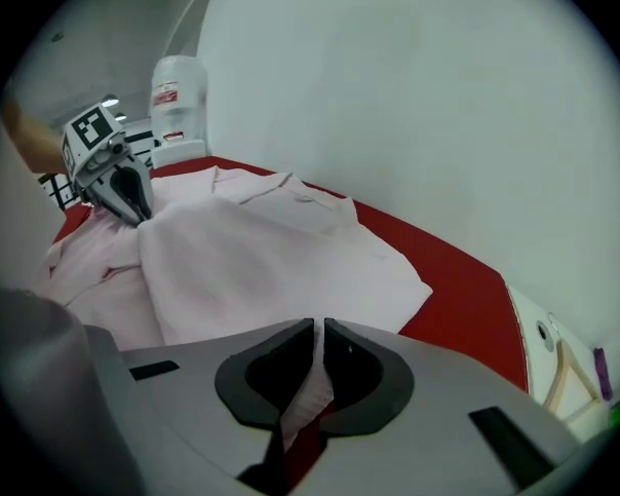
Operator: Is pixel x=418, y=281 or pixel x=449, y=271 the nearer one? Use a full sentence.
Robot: Looking at pixel x=418, y=281 and pixel x=449, y=271, what sits nearer the lens is pixel x=418, y=281.
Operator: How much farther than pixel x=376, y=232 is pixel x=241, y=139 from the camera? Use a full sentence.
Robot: Seen from the camera, pixel x=241, y=139 lies further off than pixel x=376, y=232 by about 0.26 meters.
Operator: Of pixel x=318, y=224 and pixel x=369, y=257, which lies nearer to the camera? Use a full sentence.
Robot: Of pixel x=318, y=224 and pixel x=369, y=257, the camera is closer to pixel x=369, y=257.
